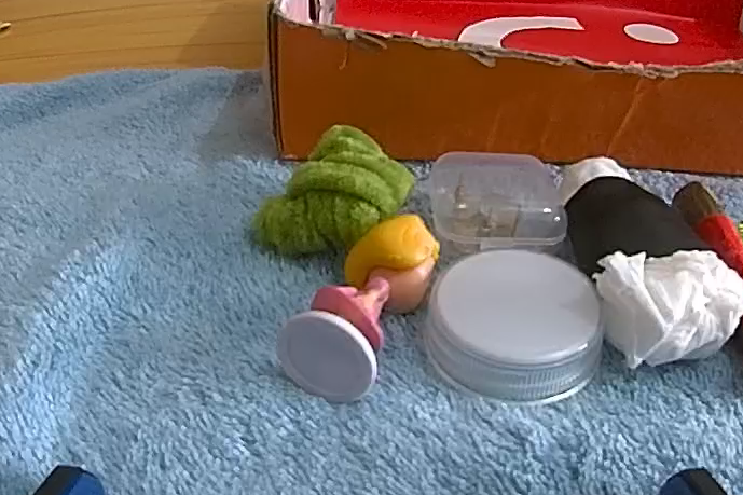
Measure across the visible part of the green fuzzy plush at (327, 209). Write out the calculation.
Physical size: about 3.4 cm
Endpoints: (289, 253), (381, 149)
Size in pixels = sqrt((381 - 289)^2 + (253 - 149)^2) = 139 px
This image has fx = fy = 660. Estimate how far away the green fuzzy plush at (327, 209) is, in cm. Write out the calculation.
Distance = focal length * physical size / size in pixels = 660 * 3.4 / 139 = 16.1 cm
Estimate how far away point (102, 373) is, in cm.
13.2
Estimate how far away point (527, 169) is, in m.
0.182
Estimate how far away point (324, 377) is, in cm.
12.8
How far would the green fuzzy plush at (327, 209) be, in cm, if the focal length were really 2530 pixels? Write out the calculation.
Distance = focal length * physical size / size in pixels = 2530 * 3.4 / 139 = 61.9 cm
